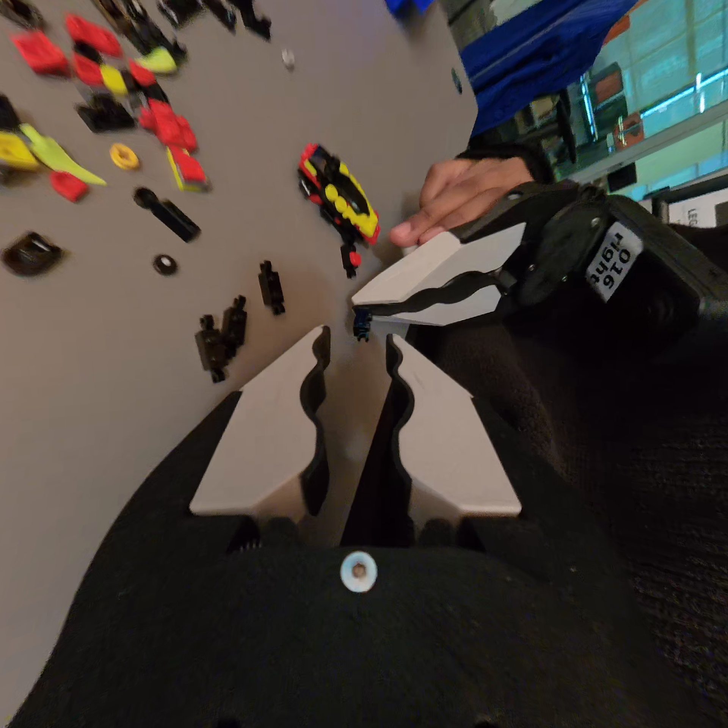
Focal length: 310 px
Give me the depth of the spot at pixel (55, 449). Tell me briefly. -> The spot at pixel (55, 449) has a depth from the camera of 9.3 centimetres.
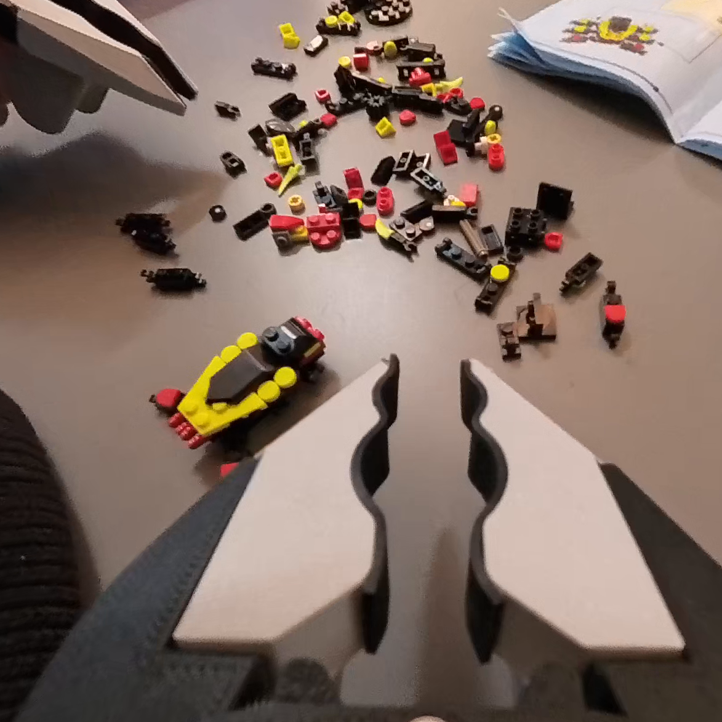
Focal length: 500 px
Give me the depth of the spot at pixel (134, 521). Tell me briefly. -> The spot at pixel (134, 521) has a depth from the camera of 19.7 centimetres.
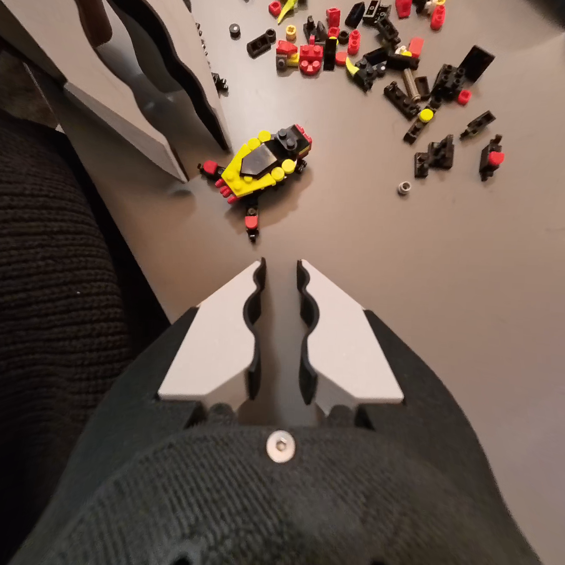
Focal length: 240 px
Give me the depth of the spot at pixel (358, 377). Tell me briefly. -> The spot at pixel (358, 377) has a depth from the camera of 6.8 centimetres.
